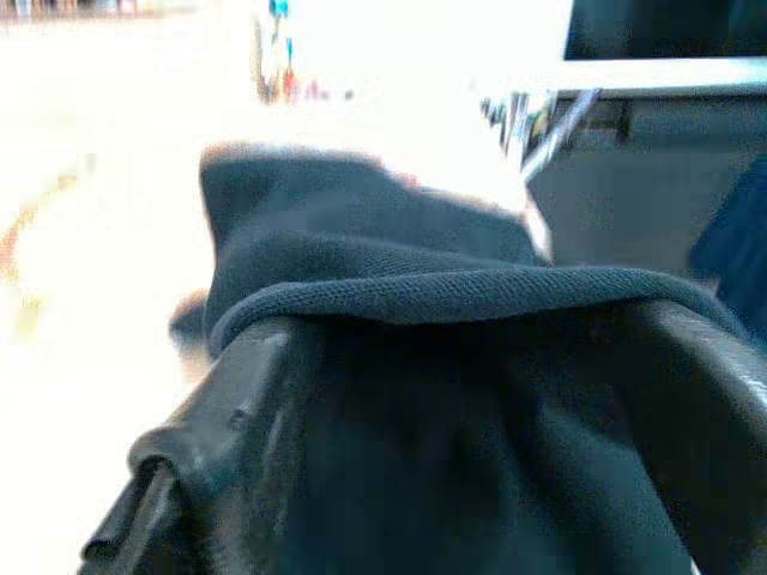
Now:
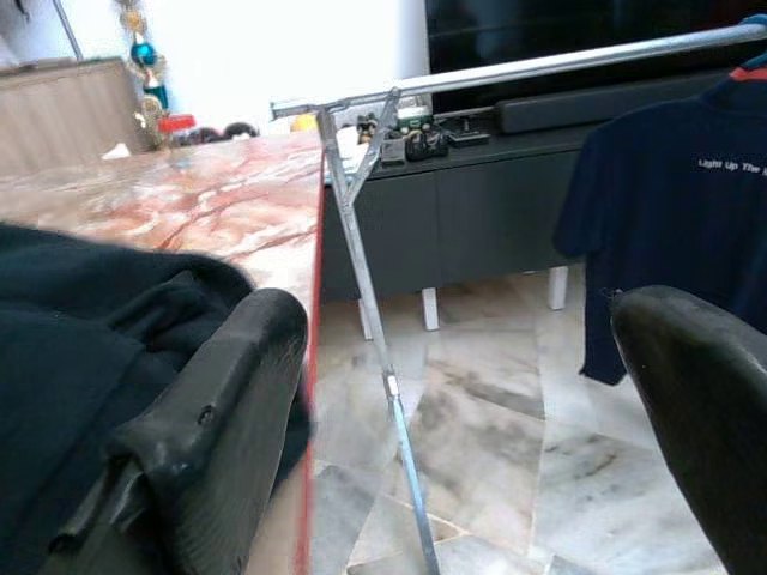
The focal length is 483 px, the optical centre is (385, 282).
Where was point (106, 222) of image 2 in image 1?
hidden
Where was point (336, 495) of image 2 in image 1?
hidden
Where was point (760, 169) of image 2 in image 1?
out of view
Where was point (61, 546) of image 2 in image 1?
on the gripper
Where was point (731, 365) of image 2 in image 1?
on the gripper
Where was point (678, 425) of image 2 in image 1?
on the gripper
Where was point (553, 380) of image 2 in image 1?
hidden
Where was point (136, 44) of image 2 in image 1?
out of view
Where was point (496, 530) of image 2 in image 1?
hidden
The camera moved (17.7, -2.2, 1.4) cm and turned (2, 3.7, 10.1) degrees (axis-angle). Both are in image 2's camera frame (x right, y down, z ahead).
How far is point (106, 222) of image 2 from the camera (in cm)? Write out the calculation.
Match in image 1: hidden, so can't triangulate
Estimated depth: about 45.8 cm
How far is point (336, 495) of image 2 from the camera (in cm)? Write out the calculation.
Match in image 1: hidden, so can't triangulate
Estimated depth: about 105.7 cm
